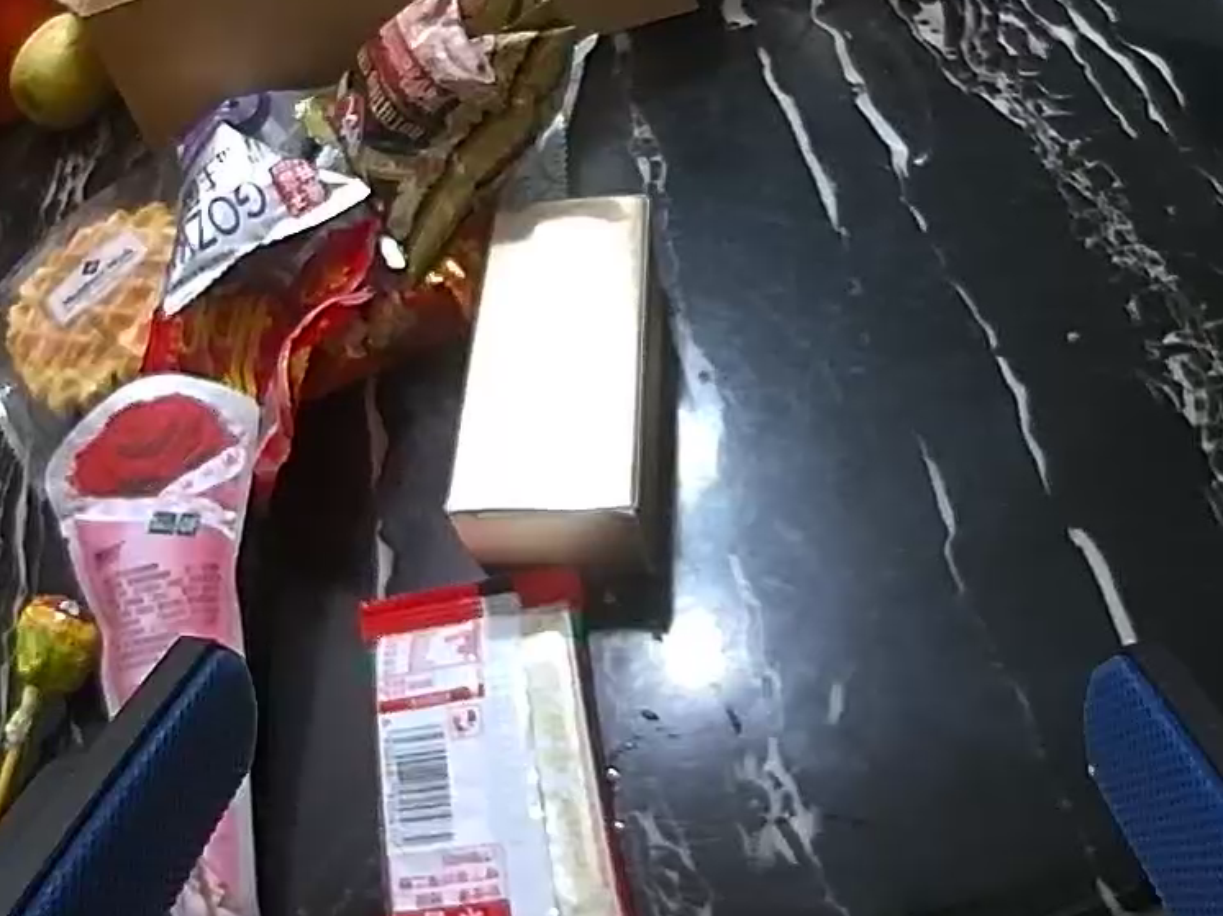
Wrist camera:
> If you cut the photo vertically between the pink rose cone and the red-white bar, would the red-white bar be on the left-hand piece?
no
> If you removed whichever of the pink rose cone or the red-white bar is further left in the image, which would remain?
the red-white bar
